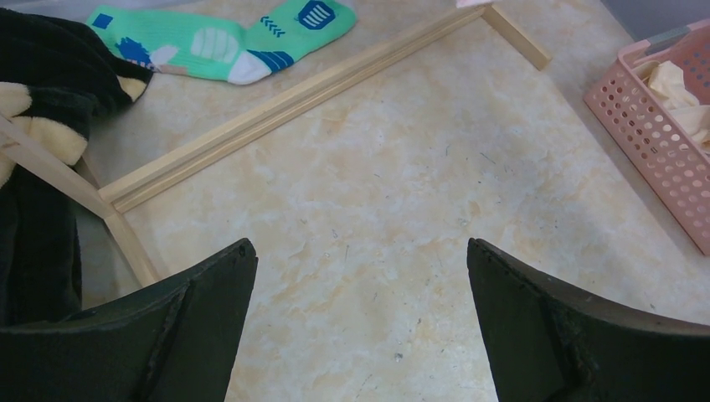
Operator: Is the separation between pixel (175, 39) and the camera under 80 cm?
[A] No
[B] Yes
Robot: [B]
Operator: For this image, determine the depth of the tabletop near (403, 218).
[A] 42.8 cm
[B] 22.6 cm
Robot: [A]
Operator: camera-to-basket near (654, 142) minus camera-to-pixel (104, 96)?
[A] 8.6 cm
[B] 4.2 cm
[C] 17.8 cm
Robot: [A]
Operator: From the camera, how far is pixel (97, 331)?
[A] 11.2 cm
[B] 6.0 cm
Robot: [B]
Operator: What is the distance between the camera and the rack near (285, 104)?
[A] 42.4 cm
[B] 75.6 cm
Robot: [A]
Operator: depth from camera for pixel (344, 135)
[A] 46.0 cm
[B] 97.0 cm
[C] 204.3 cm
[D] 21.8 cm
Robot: [A]
